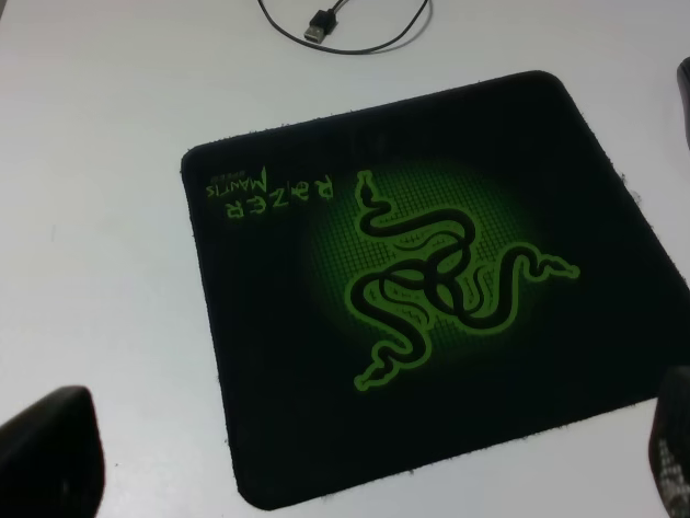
How far into the scene is the spot at pixel column 551, row 215, counting from the camera? I need it in inches. Number only.
=> 16.7
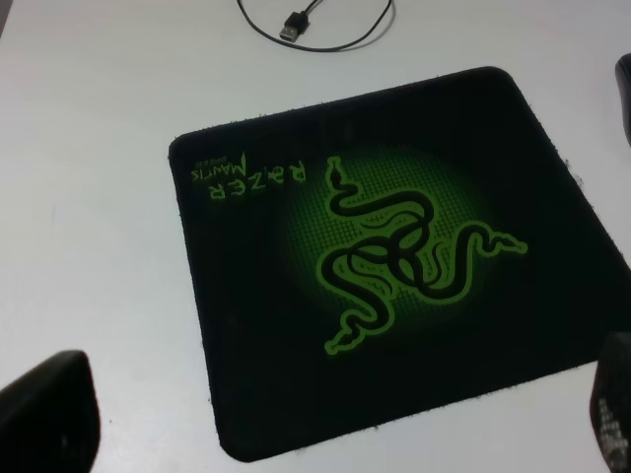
How far into the scene is the spot at pixel column 378, row 443, counting from the camera? I need it in inches. Number only.
=> 13.4
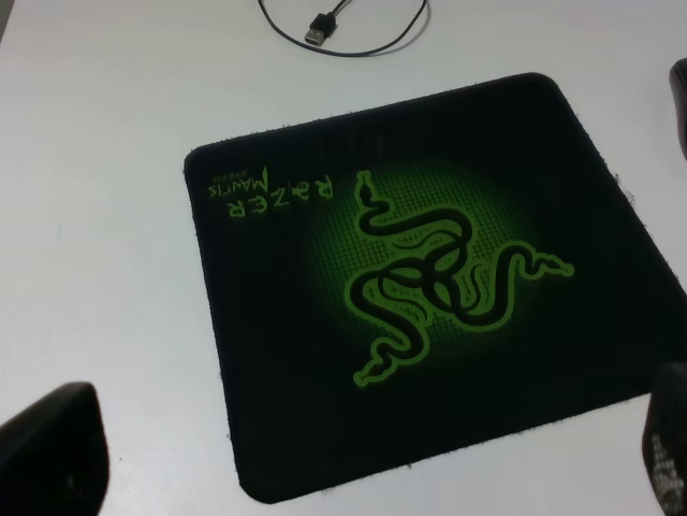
How far into the scene is the spot at pixel column 397, row 441, counting from the camera? I need it in inches. Number only.
=> 13.8
